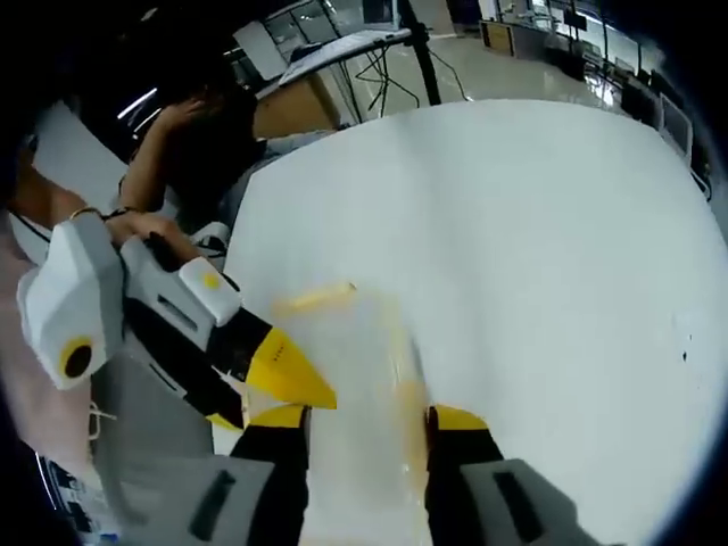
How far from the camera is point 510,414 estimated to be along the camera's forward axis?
0.144m

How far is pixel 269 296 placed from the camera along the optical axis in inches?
10.26

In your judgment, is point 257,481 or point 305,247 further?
point 305,247

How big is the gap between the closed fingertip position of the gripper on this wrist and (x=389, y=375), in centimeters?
6.2

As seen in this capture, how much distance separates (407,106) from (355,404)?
7.204 feet

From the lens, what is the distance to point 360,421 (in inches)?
7.05

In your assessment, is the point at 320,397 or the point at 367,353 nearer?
the point at 320,397

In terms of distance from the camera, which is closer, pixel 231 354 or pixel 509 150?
pixel 231 354

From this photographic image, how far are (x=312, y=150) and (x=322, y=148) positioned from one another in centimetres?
2.2

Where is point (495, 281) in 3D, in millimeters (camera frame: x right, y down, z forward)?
(113, -9, 188)

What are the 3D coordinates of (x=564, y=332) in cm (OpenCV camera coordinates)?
(16.9, 3.5, 14.9)

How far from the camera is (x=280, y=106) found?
46.19 inches

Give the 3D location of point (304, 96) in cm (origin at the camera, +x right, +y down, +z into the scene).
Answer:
(-40.3, -128.3, 114.0)

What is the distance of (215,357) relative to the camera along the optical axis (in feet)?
0.287

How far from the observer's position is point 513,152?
0.766ft

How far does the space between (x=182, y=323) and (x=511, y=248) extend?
0.818 ft

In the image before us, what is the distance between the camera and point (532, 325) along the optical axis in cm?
16.3

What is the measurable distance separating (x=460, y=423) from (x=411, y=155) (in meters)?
0.309

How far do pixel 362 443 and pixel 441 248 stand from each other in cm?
18.8

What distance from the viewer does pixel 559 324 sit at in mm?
154

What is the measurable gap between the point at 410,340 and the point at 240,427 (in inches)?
5.86

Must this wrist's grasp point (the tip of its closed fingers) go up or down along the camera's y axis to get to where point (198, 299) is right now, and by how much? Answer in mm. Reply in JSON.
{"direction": "up", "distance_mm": 52}

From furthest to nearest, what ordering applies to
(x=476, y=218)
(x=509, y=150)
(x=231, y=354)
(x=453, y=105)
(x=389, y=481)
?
1. (x=453, y=105)
2. (x=509, y=150)
3. (x=476, y=218)
4. (x=389, y=481)
5. (x=231, y=354)

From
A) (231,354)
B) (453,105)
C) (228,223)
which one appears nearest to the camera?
(231,354)

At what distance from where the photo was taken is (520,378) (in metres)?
0.152

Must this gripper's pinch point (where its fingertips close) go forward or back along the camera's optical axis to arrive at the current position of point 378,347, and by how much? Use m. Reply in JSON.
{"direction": "forward", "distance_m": 0.072}

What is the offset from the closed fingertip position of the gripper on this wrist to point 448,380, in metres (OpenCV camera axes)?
(0.054, 0.015, 0.044)
